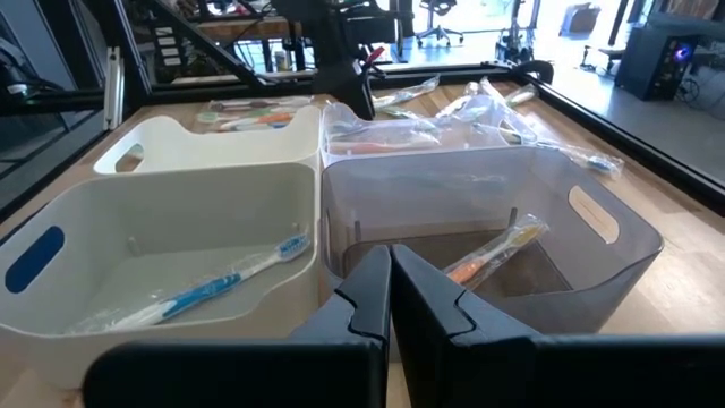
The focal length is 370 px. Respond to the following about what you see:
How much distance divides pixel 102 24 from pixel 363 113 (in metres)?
0.493

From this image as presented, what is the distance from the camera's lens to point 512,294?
283 mm

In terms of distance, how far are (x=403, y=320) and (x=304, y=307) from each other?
0.137 meters

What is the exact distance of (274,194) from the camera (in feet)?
1.033

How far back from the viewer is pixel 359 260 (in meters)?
0.322

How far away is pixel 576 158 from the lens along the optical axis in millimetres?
452

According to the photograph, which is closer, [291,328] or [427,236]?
[291,328]

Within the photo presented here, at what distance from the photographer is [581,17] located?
138.88 inches

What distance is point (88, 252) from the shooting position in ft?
0.960

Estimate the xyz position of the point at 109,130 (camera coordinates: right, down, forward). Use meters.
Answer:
(-0.415, -0.120, 0.606)

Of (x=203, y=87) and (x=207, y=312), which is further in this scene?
(x=203, y=87)

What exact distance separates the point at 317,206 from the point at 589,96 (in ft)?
11.100

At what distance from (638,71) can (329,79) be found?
133.02 inches

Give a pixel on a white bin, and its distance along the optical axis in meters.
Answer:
(170, 237), 0.328 meters

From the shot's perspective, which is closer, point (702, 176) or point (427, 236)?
point (427, 236)

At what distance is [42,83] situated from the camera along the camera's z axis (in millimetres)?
728

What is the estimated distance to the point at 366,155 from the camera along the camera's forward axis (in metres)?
0.303

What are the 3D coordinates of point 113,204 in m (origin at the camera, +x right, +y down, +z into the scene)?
(-0.205, 0.001, 0.305)

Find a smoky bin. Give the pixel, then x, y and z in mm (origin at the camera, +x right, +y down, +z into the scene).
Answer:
(589, 215), at (178, 10, 284)
